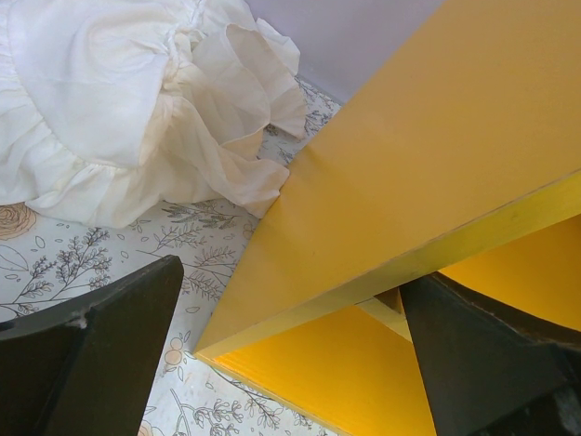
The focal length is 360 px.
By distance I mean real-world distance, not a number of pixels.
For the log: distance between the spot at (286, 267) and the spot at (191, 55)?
~23 cm

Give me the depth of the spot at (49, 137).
~23 cm

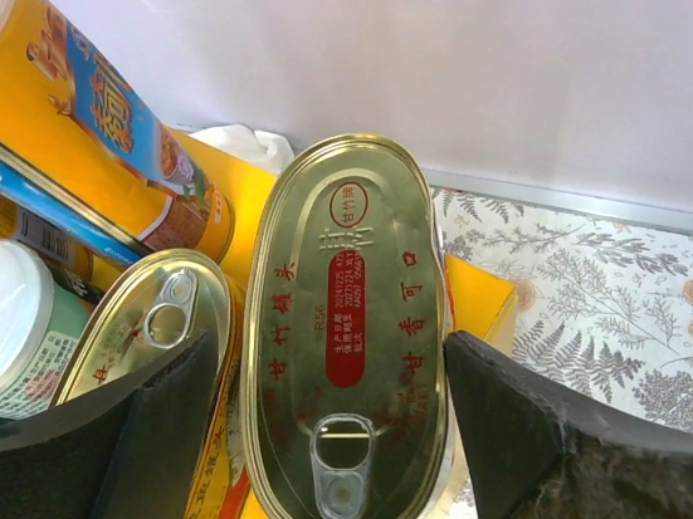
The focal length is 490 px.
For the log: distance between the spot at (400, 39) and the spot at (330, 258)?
~36 cm

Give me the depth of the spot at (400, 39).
~47 cm

